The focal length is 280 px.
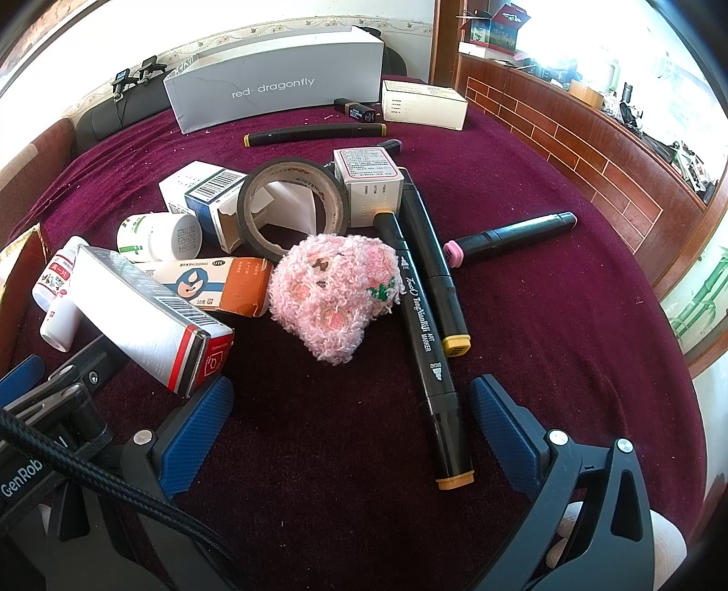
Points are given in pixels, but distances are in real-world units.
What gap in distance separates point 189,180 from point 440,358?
6.93 inches

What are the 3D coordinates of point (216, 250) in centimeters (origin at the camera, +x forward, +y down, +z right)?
(15.6, -3.0, -8.1)

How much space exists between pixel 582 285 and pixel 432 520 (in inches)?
6.65

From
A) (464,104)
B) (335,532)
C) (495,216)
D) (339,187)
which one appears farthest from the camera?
(464,104)

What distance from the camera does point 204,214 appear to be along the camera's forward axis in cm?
13.9

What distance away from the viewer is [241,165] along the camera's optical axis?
22.2 cm

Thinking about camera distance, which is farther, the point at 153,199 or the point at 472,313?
the point at 153,199

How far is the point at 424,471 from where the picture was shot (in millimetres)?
90

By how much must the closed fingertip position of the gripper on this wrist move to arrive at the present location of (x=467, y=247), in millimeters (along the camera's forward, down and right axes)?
(12, -64, 63)

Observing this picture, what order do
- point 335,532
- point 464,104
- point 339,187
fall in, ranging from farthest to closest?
1. point 464,104
2. point 339,187
3. point 335,532

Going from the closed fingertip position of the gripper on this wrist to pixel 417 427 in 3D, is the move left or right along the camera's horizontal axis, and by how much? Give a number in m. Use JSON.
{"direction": "right", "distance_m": 0.026}

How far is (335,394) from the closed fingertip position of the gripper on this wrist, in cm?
2.2

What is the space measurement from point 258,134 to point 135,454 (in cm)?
28.0

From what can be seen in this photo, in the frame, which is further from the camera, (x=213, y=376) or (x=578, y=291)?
(x=578, y=291)

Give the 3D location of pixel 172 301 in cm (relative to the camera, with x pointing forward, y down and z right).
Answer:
(9.7, 0.1, -7.1)

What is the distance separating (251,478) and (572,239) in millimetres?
257

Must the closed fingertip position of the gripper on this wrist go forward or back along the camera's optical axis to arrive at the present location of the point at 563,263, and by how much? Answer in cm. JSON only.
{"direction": "forward", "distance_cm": 2.3}

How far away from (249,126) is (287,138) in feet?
0.312

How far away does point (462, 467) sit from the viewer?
0.082m

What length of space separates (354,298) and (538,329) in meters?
0.101

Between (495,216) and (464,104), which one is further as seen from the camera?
(464,104)

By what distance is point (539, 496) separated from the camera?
42 mm

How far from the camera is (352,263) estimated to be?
10.9 centimetres

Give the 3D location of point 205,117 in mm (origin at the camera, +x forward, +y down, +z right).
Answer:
(284, -246, -194)

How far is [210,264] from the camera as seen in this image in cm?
12.6

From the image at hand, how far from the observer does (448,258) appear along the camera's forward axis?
5.64 inches

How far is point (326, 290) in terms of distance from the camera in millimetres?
104
